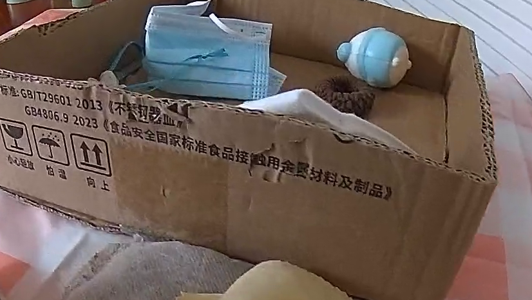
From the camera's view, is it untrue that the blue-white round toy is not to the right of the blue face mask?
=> Yes.
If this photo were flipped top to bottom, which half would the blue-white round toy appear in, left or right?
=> Right.
